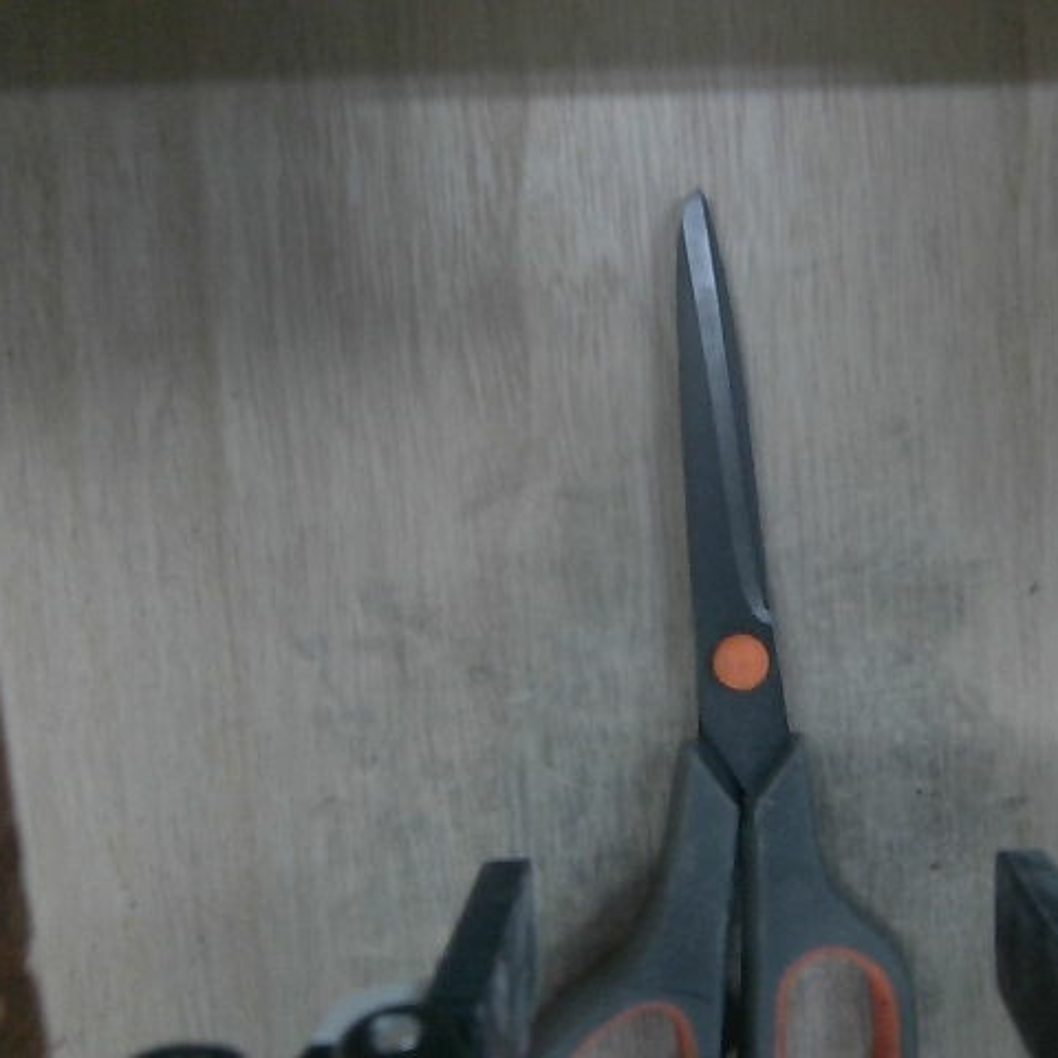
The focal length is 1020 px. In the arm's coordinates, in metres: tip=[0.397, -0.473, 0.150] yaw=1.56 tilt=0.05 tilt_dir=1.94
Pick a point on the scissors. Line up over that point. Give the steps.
Scissors: at (748, 893)
Where the gripper would land: (747, 843)
Gap right in the picture ≈ 0.000 m
Gap up in the picture ≈ -0.009 m
Picture right, in the arm's axes = (cos(yaw), sin(yaw)) = (cos(1.56), sin(1.56)) = (0.011, 1.000)
Picture up, in the arm's axes = (-sin(yaw), cos(yaw)) = (-1.000, 0.011)
Move = gap right × picture right + gap up × picture up = 0.000 × (0.011, 1.000) + (-0.009) × (-1.000, 0.011) = (0.009, 0.000) m
New position = tip + move = (0.397, -0.473) + (0.009, 0.000) = (0.406, -0.473) m
Length of the move = √(0.009² + 0.000²) = 0.009 m
Lined up already (within 0.02 m)? 0.009 < 0.02, so yes
